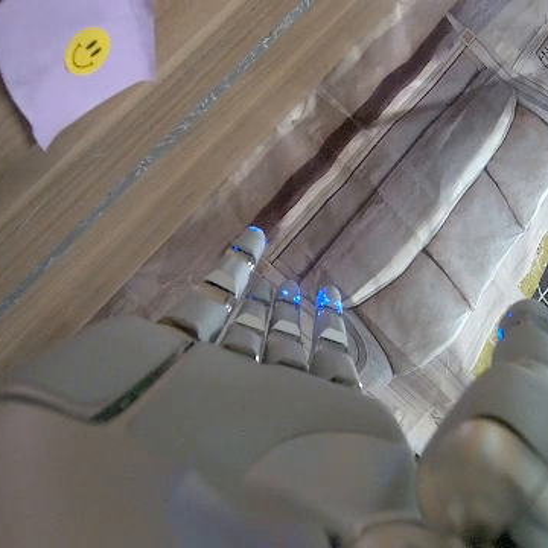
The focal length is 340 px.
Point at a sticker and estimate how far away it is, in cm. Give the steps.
Pixel: (76, 63)
Edges: (66, 51), (108, 51)
Size in the image = 108 - 66 = 42 px
True size ≈ 1.9 cm
Distance = focal length * true size / size in the image = 340 * 1.9 / 42 = 15.4 cm
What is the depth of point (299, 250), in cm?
54.1
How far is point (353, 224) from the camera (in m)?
0.551
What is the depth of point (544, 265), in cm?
69.9
